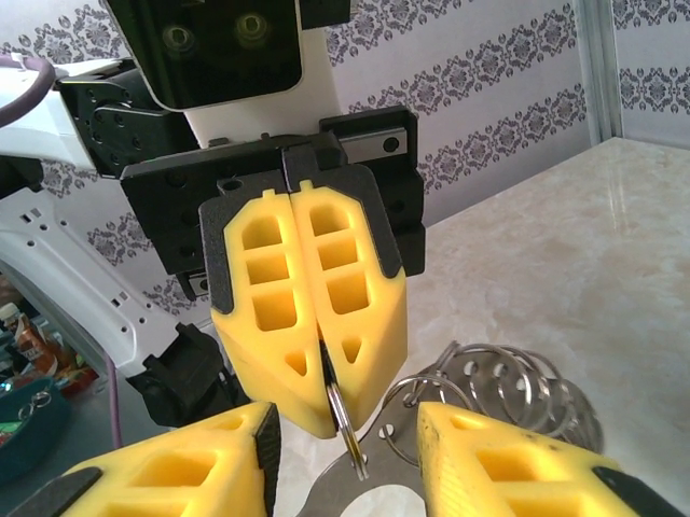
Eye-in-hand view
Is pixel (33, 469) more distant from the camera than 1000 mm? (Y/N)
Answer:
N.
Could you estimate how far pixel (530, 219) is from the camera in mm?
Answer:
Pixel (530, 219) sits about 640 mm away.
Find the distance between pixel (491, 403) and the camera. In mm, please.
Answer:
I'd estimate 401 mm.
